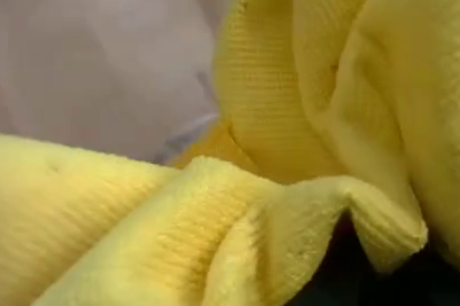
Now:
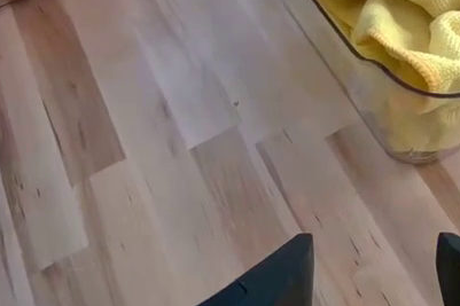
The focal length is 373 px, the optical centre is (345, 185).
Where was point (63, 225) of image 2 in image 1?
out of view
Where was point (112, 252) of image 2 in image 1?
out of view
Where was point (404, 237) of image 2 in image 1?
out of view
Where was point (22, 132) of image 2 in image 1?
out of view
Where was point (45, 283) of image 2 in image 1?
out of view
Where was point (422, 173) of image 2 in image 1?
out of view
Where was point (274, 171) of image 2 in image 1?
out of view
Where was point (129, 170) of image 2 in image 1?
out of view
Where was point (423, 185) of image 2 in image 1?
out of view
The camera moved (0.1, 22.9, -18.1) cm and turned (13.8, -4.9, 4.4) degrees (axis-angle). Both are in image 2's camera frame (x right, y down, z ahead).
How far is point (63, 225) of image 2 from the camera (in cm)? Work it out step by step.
Same point in image 1: out of view, so can't triangulate
Depth by eye ≈ 26.2 cm
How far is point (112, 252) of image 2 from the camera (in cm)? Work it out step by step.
Same point in image 1: out of view, so can't triangulate
Depth by eye ≈ 25.5 cm
